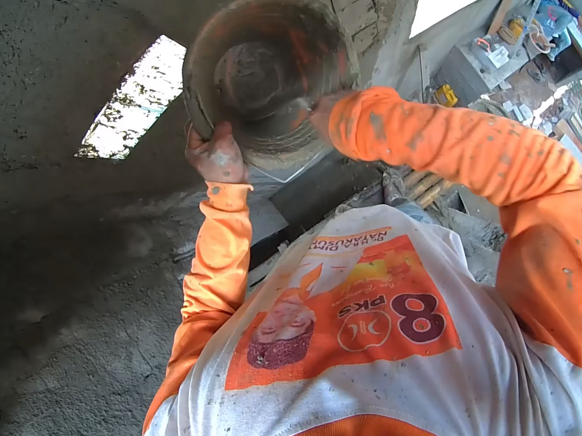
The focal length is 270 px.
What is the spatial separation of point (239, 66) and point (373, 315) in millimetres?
455

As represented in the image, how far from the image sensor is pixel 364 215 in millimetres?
430

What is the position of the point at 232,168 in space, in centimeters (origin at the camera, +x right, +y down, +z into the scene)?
(-7.1, -6.1, 32.3)

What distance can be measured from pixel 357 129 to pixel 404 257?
15.0cm

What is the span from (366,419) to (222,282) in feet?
0.91

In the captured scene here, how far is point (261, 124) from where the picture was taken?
1.513 feet

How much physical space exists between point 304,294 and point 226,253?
13.2 centimetres

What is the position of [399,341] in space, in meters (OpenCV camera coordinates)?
(0.072, 0.083, 0.158)

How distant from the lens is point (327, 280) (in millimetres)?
285

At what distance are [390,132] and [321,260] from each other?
6.89 inches

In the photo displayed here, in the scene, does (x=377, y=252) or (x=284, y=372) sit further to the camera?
(x=377, y=252)

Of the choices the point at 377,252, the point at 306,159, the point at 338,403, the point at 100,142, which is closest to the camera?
the point at 338,403

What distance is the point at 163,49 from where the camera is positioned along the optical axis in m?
0.44

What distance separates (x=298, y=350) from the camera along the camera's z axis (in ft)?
0.61

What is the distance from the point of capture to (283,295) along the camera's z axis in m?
0.27

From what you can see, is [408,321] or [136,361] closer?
[408,321]

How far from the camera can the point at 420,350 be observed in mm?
147

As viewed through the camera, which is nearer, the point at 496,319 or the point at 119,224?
the point at 496,319

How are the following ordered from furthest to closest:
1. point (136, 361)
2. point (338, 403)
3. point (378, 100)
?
point (136, 361), point (378, 100), point (338, 403)

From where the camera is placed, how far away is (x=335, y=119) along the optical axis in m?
0.27

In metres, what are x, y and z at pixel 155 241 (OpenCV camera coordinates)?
(-0.656, 0.119, 1.199)

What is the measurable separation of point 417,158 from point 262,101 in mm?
357

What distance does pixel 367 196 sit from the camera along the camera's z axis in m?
1.24
